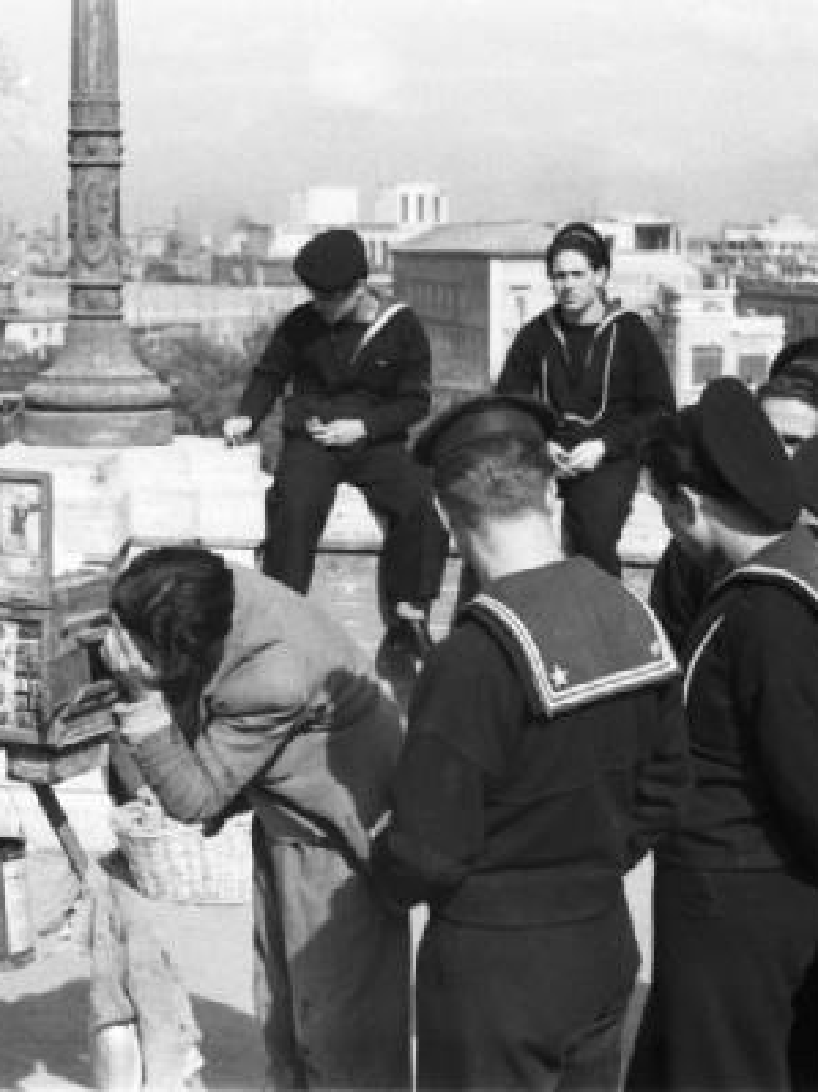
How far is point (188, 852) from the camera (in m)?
5.848
